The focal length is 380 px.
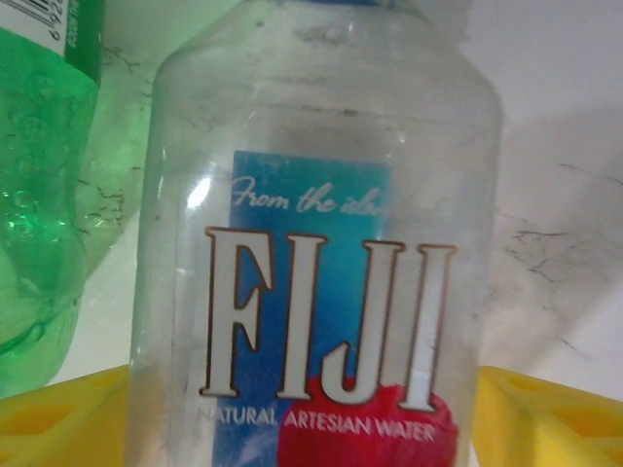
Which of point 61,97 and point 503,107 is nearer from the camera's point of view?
point 61,97

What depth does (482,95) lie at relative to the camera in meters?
0.10

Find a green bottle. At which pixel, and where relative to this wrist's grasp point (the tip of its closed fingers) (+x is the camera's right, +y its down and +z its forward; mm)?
(38, 196), offset (-54, -44, -19)

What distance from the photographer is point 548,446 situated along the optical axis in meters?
0.06

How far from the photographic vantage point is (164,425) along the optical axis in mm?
72

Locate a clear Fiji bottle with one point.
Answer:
(311, 293)

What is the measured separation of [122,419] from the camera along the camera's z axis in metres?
0.08

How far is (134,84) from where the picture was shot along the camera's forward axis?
102mm

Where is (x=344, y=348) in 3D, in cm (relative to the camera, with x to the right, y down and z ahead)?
(0.6, 2.0, 6.8)

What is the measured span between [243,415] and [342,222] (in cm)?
3.9

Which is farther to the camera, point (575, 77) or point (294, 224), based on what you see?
point (575, 77)

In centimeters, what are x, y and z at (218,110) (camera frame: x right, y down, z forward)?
(-1.8, -2.4, 7.2)

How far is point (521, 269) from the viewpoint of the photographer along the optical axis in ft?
0.34

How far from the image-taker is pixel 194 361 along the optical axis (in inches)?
2.74

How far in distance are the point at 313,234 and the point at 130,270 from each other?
0.06m

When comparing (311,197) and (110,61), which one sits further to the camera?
(110,61)

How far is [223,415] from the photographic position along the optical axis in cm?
6.9

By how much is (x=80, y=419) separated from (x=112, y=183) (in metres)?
0.06

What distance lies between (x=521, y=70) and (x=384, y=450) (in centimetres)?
9.7
